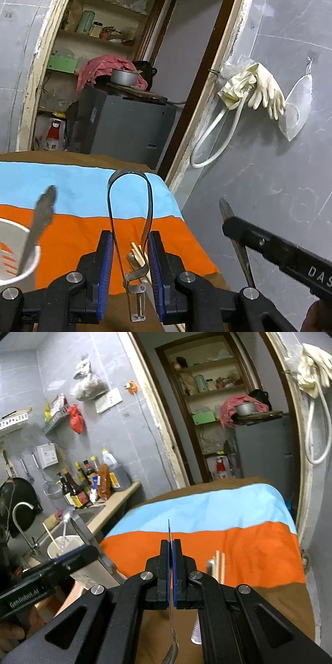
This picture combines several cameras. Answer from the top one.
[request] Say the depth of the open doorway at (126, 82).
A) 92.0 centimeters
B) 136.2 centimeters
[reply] B
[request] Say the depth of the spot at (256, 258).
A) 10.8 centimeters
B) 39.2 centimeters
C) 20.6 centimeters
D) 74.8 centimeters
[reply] D
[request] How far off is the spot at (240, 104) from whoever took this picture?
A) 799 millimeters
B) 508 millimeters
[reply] A
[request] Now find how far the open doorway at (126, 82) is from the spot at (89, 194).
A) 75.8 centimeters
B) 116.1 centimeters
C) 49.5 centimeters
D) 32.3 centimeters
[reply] B
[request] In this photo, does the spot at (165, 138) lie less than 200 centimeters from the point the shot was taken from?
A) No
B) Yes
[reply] B
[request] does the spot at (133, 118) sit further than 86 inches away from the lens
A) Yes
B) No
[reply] B
